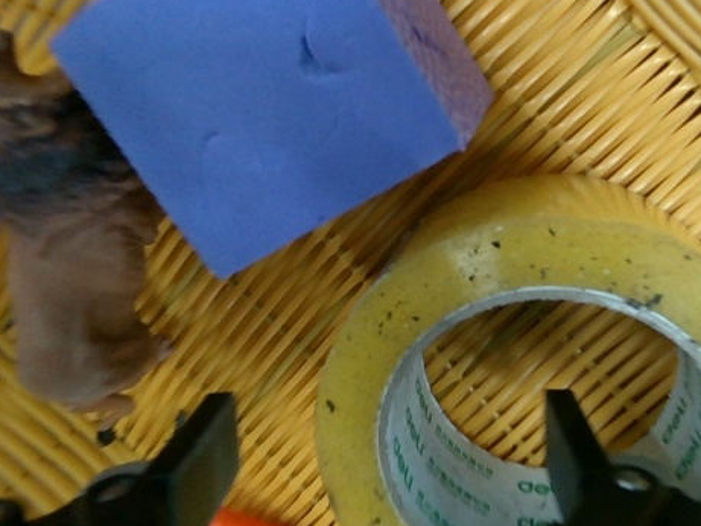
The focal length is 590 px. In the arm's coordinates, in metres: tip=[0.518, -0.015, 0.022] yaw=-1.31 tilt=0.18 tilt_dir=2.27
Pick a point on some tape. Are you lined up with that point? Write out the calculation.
Tape: pixel (412, 485)
Going straight down, the gripper lands at: (391, 405)
Gap right in the image ≈ 0.008 m
Gap up in the image ≈ -0.013 m
Image right, in the arm's axes = (cos(yaw), sin(yaw)) = (cos(-1.31), sin(-1.31)) = (0.258, -0.966)
Image up, in the arm's axes = (-sin(yaw), cos(yaw)) = (0.966, 0.258)
Move = gap right × image right + gap up × image up = 0.008 × (0.258, -0.966) + (-0.013) × (0.966, 0.258) = (-0.010, -0.011) m
New position = tip + move = (0.518, -0.015) + (-0.010, -0.011) = (0.508, -0.026) m
Length of the move = √((-0.010)² + (-0.011)²) = 0.015 m
Lined up (within 0.02 m)? 0.015 < 0.02, so yes
